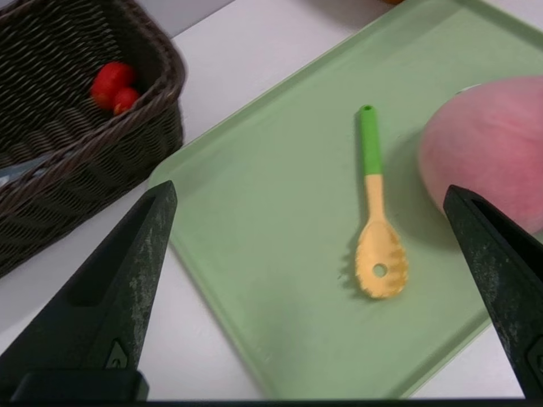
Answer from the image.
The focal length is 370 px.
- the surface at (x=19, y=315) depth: 0.308 meters
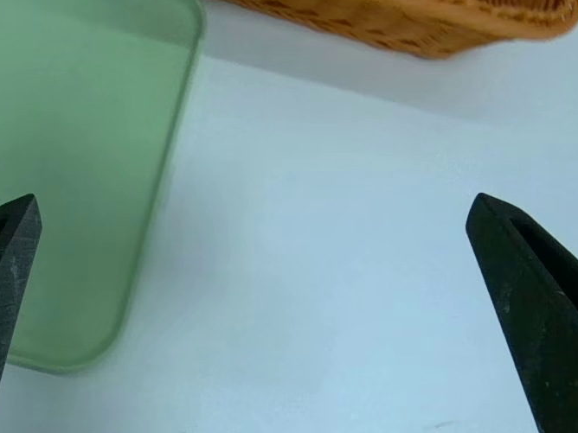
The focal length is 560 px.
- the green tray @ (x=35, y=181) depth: 0.331 meters
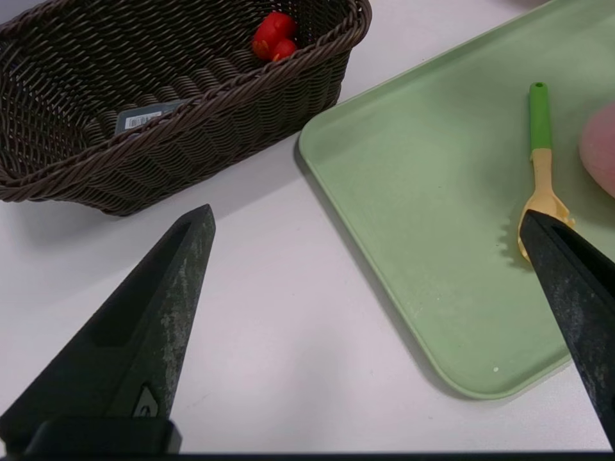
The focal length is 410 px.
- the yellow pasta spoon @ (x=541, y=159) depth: 0.298 meters
